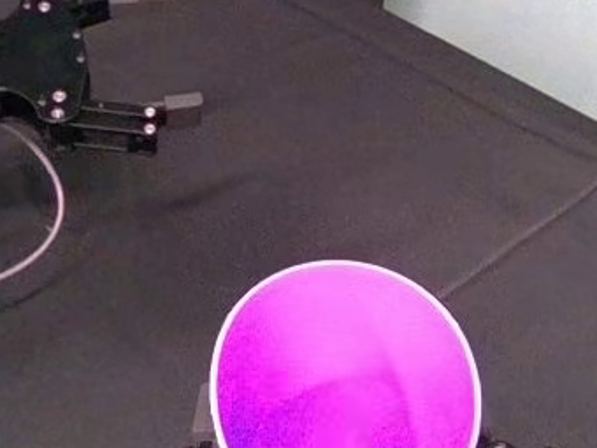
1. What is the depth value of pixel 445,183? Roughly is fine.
452 mm
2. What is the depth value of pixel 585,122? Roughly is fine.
497 mm
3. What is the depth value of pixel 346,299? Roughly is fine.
177 mm
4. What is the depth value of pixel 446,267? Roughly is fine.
398 mm
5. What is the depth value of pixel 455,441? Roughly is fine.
168 mm
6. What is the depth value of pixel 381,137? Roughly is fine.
490 mm
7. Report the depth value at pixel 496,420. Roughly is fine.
328 mm
